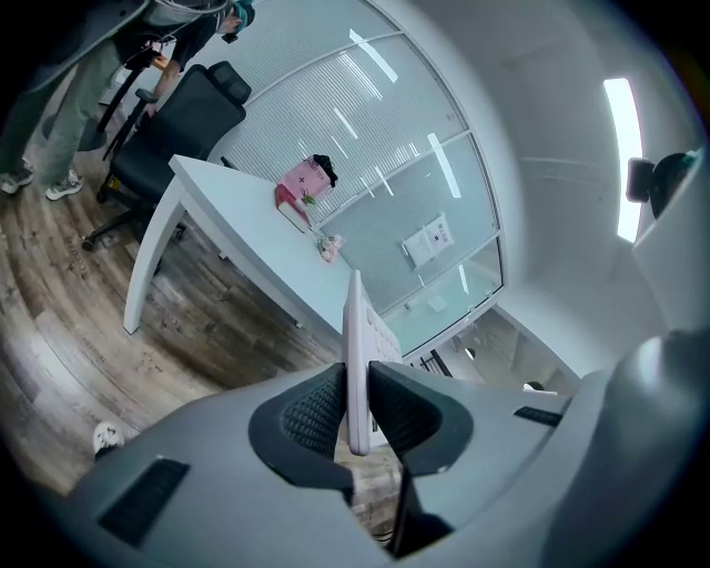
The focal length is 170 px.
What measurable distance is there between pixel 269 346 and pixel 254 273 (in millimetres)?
1026

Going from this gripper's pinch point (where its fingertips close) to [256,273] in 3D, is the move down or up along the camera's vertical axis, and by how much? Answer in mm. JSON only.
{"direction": "up", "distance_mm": 76}

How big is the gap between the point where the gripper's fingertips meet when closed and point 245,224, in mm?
403

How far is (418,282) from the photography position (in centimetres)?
171.2

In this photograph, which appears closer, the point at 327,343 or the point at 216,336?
the point at 327,343

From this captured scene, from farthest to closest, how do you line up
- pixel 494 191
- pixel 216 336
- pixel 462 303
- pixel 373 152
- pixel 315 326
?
1. pixel 462 303
2. pixel 494 191
3. pixel 373 152
4. pixel 216 336
5. pixel 315 326

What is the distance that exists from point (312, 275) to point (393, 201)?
43.40 inches

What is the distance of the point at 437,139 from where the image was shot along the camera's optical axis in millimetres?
1074

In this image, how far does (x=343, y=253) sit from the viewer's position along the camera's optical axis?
4.718 feet

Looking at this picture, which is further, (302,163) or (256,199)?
(302,163)

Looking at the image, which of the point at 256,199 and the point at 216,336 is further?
the point at 216,336

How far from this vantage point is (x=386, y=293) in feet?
5.61

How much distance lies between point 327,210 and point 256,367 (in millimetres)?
1240

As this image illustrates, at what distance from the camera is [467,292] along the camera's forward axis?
204.4cm

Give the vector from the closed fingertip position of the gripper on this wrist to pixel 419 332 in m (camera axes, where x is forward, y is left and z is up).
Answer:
(2.114, -0.918, -0.635)

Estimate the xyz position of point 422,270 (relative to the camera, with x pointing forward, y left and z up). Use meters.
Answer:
(1.647, -0.697, 0.138)

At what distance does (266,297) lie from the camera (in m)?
1.46

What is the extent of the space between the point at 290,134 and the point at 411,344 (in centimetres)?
272.5

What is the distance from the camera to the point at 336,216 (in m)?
1.29

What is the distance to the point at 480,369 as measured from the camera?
459.7cm

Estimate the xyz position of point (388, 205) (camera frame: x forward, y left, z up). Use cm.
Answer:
(130.6, -28.8, 64.8)

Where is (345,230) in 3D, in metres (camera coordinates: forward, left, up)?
(1.346, 0.071, 0.441)

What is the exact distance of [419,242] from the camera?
1.49 metres

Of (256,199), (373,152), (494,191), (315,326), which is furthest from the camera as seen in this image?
(494,191)

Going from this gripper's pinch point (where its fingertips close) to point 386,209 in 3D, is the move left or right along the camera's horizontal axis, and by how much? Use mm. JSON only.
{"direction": "right", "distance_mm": 263}

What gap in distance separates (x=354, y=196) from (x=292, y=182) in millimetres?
499

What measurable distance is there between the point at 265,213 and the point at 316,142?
36.60 inches
